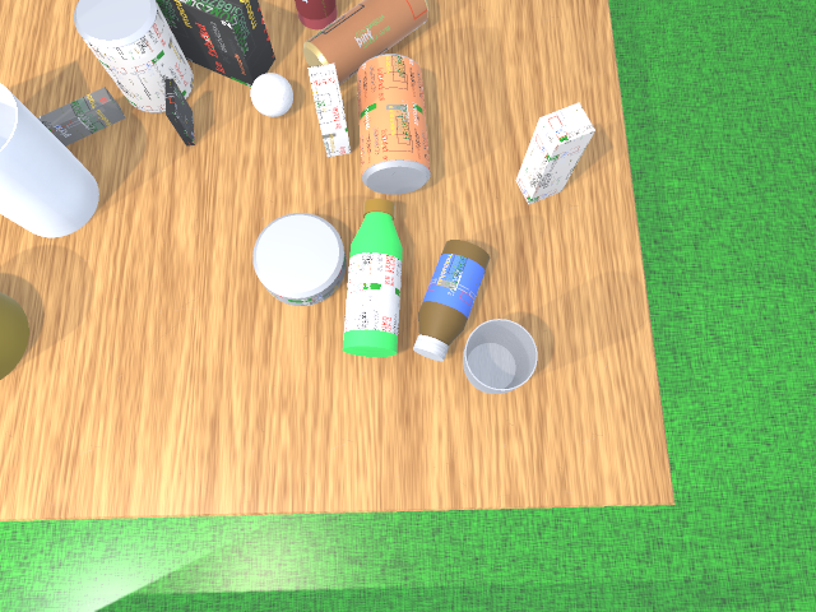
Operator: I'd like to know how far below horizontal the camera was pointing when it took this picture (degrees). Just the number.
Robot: 74
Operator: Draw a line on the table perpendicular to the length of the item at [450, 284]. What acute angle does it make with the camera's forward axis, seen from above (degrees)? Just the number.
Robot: 69
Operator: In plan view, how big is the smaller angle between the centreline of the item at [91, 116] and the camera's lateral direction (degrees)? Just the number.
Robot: 30
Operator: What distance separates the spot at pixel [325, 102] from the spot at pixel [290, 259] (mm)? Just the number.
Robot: 145
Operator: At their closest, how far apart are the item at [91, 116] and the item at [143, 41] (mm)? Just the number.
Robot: 10
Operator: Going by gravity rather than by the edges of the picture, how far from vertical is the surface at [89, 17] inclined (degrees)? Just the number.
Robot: 90
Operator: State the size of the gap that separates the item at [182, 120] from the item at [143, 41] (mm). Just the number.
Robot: 9
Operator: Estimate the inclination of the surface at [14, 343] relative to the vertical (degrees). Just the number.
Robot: 0
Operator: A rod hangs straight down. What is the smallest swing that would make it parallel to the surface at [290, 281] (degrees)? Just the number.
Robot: 90
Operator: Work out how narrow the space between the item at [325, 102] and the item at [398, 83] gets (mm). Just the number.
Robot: 11
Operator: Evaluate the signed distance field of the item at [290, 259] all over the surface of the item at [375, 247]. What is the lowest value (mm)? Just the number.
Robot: 5
